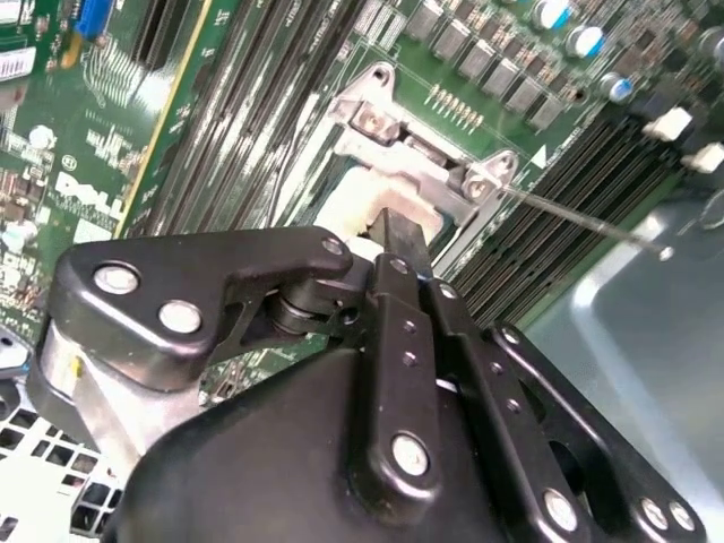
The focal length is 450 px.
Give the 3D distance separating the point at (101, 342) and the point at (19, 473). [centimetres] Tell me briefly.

approx 22.9 cm

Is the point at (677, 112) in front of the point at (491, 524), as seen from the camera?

No

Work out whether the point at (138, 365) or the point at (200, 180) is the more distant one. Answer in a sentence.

That would be the point at (200, 180).

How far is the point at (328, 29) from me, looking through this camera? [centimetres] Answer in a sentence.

It's roughly 14.1 cm from the lens.

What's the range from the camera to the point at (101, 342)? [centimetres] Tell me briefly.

6.7 cm, roughly.

